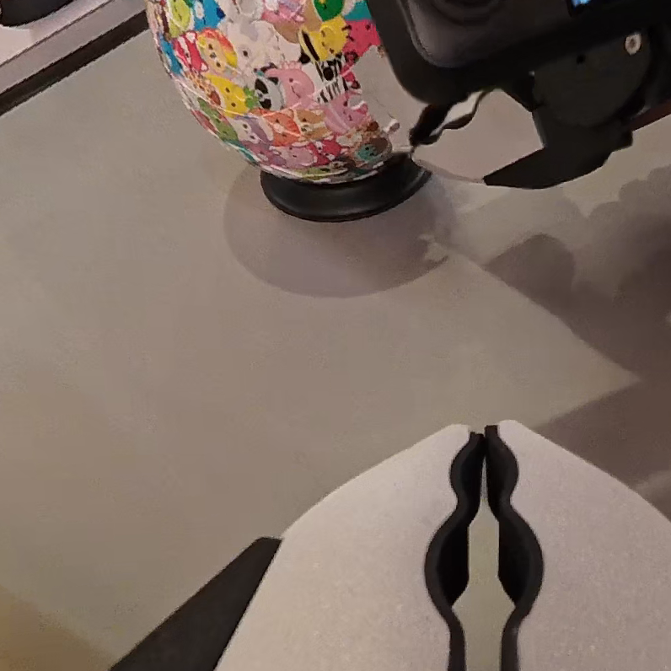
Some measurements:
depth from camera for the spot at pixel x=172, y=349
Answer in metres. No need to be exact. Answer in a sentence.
In camera coordinates, the spot at pixel x=172, y=349 has a depth of 0.33 m.

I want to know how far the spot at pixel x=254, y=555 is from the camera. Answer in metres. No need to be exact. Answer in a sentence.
Seen from the camera, the spot at pixel x=254, y=555 lies at a depth of 0.09 m.

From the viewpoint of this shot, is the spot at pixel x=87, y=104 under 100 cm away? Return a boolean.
true

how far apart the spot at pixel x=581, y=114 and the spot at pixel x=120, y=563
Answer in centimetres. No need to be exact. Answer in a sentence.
The real-world distance between the spot at pixel x=581, y=114 and the spot at pixel x=120, y=563 is approximately 23 cm.

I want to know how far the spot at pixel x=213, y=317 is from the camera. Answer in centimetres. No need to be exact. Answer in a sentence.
Along the camera's viewing axis, the spot at pixel x=213, y=317 is 34 cm out.

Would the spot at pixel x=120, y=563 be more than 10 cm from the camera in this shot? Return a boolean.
true

